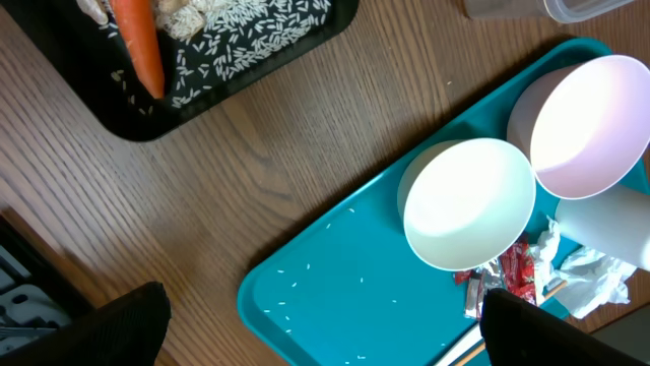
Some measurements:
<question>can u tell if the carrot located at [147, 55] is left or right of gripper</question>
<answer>Left.</answer>
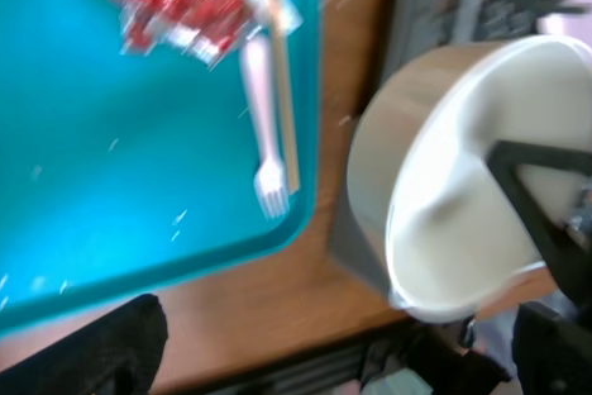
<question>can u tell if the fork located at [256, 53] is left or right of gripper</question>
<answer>Left.</answer>
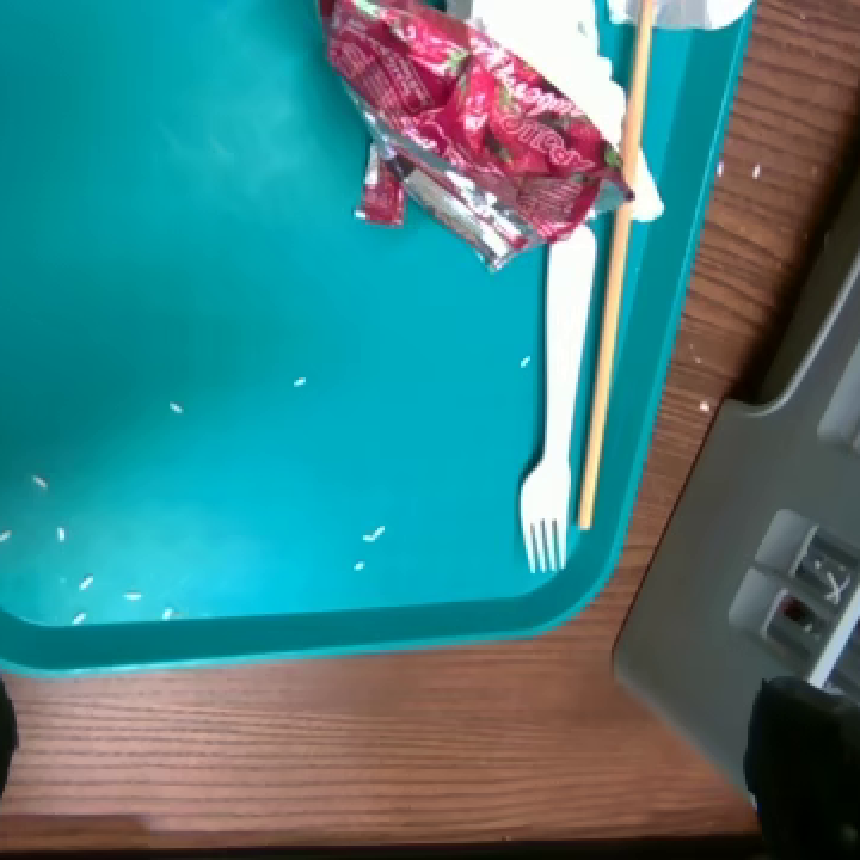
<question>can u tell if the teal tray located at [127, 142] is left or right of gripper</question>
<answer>Left.</answer>
